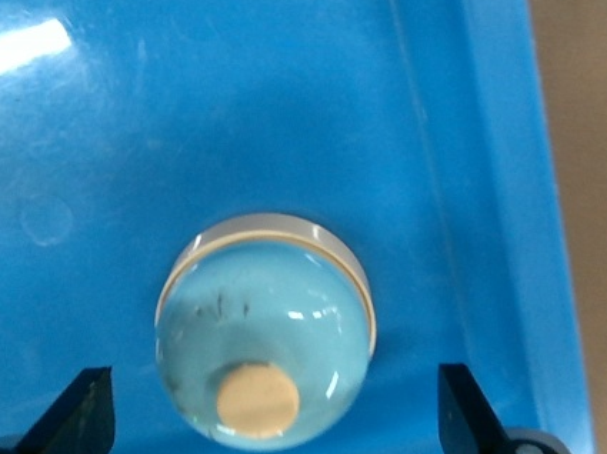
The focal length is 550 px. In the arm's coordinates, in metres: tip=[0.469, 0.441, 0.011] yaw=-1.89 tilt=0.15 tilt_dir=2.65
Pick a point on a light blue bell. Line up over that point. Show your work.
Light blue bell: at (266, 330)
Spot straight below the gripper: (275, 376)
Offset right in the image ~ 0.000 m
Offset up in the image ~ 0.026 m
Image right, in the arm's axes = (cos(yaw), sin(yaw)) = (cos(-1.89), sin(-1.89)) = (-0.314, -0.949)
Image up, in the arm's axes = (-sin(yaw), cos(yaw)) = (0.949, -0.314)
Move = offset right * image right + offset up * image up = 0.000 * (-0.314, -0.949) + 0.026 * (0.949, -0.314) = (0.025, -0.008) m
Target = tip + move = (0.469, 0.441) + (0.025, -0.008) = (0.494, 0.433) m
Length of the move = sqrt(0.025**2 + (-0.008)**2) = 0.026 m
Already lined up (within 0.02 m)? 0.026 >= 0.02, so no
